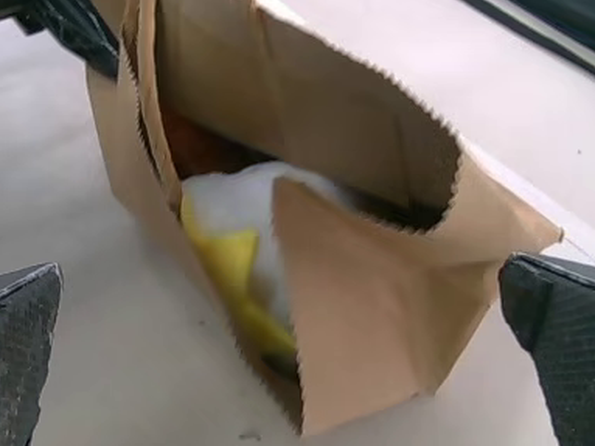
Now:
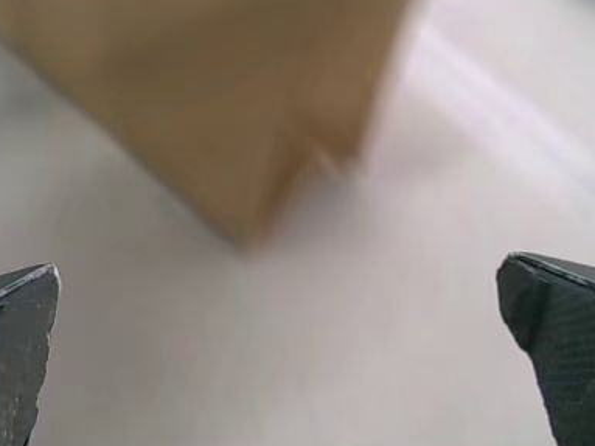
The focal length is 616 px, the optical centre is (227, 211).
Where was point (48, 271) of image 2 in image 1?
on the gripper
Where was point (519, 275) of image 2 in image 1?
on the gripper
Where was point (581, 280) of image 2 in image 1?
on the gripper
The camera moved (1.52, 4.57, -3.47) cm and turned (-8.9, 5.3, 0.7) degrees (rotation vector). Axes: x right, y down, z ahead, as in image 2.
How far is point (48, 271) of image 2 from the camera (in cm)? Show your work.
Match in image 1: it moves with the camera, so can't triangulate
Depth by eye ≈ 9.6 cm
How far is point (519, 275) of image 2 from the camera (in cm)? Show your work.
Match in image 1: it moves with the camera, so can't triangulate
Depth by eye ≈ 9.8 cm
